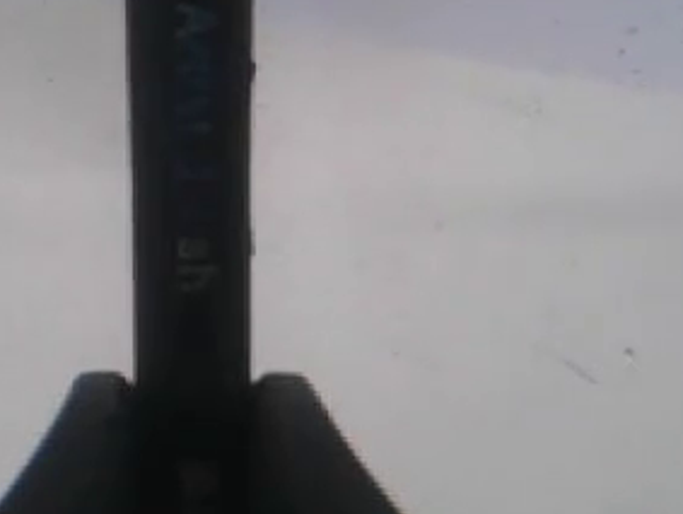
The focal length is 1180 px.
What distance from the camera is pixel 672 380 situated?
7.38 inches

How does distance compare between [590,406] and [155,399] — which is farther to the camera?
[590,406]

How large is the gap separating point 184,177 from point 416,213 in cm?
7.1

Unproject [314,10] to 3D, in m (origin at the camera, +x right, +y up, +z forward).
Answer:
(-0.003, 0.032, 0.153)

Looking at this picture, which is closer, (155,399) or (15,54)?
(155,399)

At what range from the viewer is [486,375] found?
0.599 feet

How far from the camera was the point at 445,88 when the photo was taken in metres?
0.161

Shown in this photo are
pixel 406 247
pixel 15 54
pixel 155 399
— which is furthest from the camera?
pixel 406 247

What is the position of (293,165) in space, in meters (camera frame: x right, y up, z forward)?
(-0.006, 0.012, 0.162)

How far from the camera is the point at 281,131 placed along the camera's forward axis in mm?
160

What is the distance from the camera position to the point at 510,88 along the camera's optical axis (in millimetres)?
162

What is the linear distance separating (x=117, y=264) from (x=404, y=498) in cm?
6.0

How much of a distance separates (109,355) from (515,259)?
0.060 meters

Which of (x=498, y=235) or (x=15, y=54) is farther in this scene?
(x=498, y=235)

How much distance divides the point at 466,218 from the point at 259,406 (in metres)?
0.068

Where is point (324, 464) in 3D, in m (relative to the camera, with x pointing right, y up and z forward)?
(-0.002, -0.017, 0.099)

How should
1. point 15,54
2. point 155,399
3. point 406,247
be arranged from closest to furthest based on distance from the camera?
point 155,399
point 15,54
point 406,247

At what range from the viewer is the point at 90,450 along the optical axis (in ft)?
0.324

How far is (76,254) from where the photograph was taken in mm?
163

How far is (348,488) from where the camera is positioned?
9.6 cm

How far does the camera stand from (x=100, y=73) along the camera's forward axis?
0.152m

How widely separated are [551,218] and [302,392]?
0.232ft

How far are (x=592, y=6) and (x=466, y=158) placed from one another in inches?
1.01
